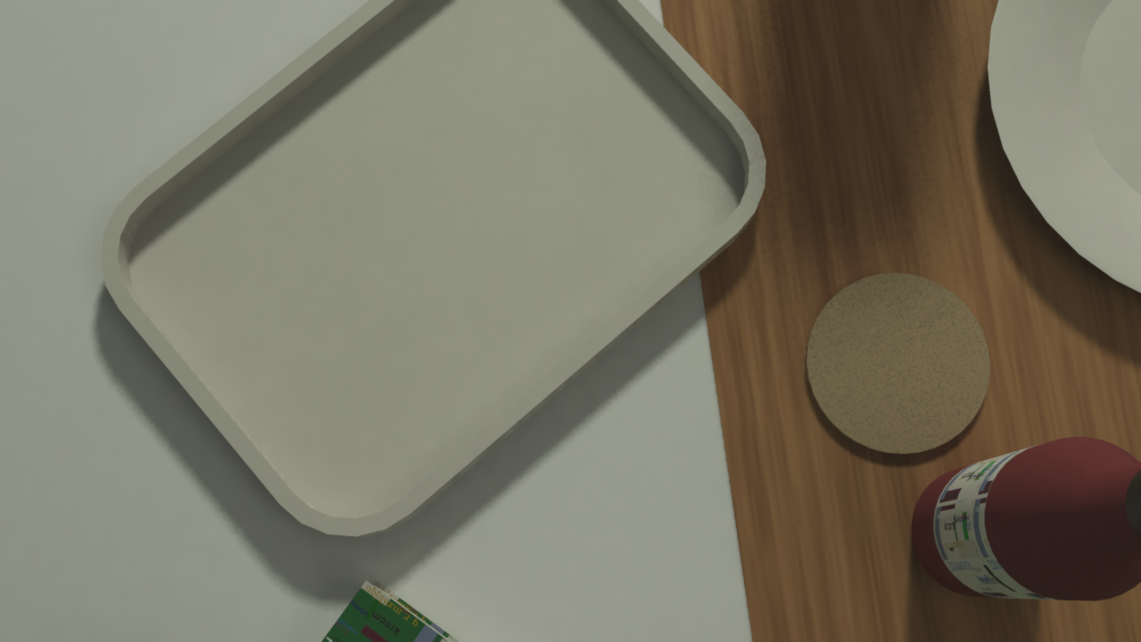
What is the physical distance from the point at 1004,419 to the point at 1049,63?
17.7 cm

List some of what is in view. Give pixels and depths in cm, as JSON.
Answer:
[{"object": "tray", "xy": [427, 238], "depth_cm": 66.8}]

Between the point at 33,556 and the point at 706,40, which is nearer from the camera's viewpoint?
the point at 33,556

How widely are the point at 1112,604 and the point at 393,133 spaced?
1.328 ft

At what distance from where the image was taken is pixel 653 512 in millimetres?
648

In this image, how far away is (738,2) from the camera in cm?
69.4

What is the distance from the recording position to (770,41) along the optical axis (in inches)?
27.16

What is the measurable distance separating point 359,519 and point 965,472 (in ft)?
0.878

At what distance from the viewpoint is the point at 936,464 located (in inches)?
25.64

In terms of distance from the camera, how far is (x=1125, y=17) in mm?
688

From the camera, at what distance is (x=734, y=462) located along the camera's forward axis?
2.137 ft

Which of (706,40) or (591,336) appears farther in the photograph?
(706,40)

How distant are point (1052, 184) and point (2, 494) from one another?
51.6cm

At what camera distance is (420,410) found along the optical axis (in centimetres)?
65.2

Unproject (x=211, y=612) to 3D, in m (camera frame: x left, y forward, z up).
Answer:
(0.165, 0.639, -0.134)

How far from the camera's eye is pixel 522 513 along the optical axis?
64.8cm

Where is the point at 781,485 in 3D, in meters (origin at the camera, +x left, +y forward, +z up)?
(-0.099, 0.649, -0.077)
